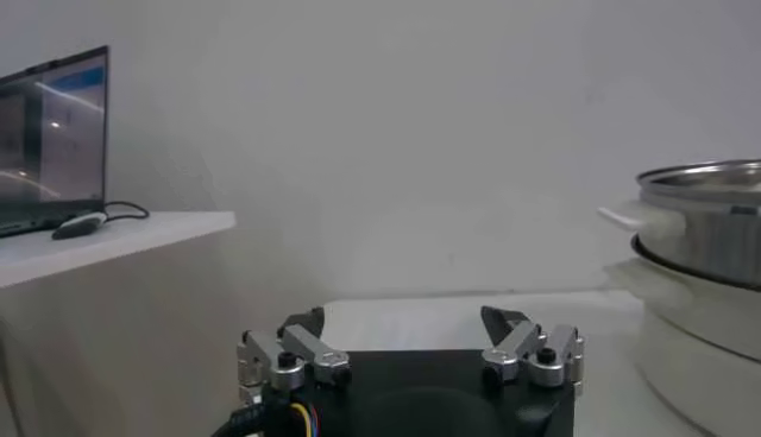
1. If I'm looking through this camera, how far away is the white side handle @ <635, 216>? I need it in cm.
approx. 34.8 cm
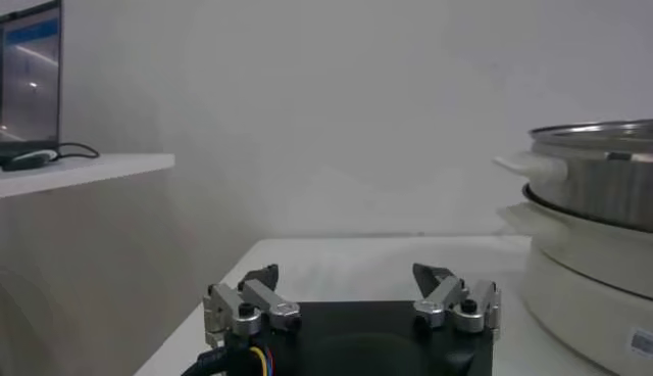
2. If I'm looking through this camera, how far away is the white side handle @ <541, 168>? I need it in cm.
approx. 32.2 cm
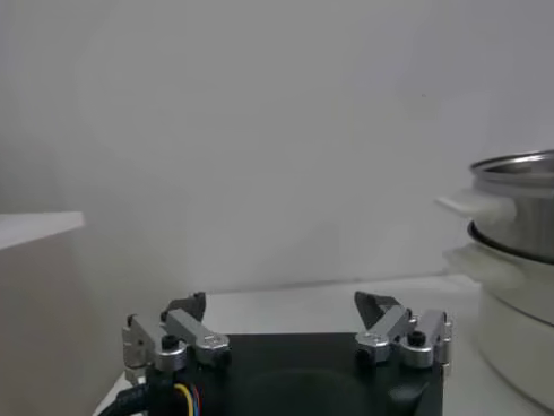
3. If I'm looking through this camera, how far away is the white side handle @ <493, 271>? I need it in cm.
approx. 34.1 cm
